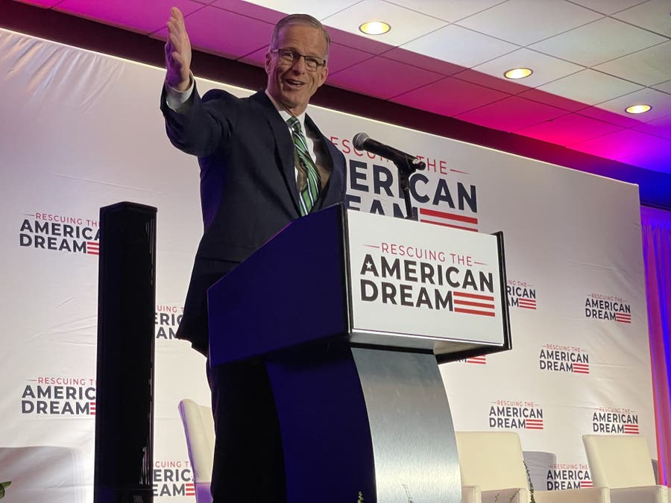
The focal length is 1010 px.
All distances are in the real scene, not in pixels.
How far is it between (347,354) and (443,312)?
18 centimetres

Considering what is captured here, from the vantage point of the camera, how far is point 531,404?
6170 mm

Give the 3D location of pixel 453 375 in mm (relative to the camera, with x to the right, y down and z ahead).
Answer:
(676, 712, 5772)

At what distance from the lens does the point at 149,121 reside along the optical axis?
4.93 metres

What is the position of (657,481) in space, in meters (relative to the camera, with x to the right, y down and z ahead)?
(2.05, 1.46, 6.38)

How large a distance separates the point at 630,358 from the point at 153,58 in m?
3.71

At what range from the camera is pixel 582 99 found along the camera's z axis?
22.1ft

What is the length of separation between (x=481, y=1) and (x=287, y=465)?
4.06 meters

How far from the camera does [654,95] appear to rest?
668 cm

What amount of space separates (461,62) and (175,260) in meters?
2.25

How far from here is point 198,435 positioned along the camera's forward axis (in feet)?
11.9

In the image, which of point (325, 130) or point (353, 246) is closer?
point (353, 246)

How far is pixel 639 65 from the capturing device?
20.1 feet

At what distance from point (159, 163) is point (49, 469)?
5.07ft

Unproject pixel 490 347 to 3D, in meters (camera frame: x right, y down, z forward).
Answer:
(0.25, 0.16, 1.64)

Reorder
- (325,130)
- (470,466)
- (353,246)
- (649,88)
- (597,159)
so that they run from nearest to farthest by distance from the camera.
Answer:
1. (353,246)
2. (470,466)
3. (325,130)
4. (649,88)
5. (597,159)

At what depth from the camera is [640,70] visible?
245 inches

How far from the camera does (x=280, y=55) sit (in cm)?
201

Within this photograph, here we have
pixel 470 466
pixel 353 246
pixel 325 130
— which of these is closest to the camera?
pixel 353 246

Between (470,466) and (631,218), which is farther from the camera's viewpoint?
(631,218)

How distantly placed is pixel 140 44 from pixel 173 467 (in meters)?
2.39

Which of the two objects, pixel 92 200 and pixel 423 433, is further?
pixel 92 200

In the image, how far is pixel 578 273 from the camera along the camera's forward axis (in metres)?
6.71
